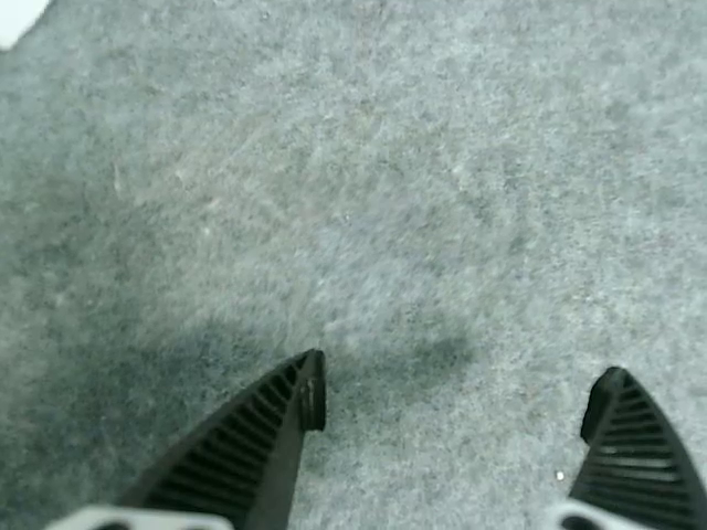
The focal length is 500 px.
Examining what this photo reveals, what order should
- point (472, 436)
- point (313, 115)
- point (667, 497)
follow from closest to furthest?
point (667, 497)
point (472, 436)
point (313, 115)

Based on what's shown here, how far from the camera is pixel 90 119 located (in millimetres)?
175

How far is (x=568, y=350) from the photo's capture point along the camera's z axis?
153 millimetres

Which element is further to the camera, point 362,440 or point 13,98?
point 13,98

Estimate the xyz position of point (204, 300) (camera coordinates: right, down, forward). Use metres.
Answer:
(-0.052, 0.011, 0.159)

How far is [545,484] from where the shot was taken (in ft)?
0.477

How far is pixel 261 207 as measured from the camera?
0.546ft

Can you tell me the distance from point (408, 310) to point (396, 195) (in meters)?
0.039

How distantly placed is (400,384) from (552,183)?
0.083 meters

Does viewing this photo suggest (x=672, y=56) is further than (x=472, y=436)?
Yes

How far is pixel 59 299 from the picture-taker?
0.161m

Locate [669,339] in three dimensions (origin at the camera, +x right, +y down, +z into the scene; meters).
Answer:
(0.093, 0.023, 0.154)

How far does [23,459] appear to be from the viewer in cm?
15.1

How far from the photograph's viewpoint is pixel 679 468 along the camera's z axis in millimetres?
85

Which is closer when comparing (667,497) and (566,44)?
(667,497)

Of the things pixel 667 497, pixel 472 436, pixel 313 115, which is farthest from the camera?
pixel 313 115

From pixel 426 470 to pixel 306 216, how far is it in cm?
8.7

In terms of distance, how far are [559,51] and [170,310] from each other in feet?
0.526

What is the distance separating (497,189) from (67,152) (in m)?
0.147

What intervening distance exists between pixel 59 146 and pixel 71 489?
113 millimetres

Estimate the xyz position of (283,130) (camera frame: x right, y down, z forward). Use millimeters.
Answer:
(-29, -47, 173)

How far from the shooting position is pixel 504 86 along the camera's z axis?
17.5 centimetres

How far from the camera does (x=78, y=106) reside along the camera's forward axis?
0.177 m
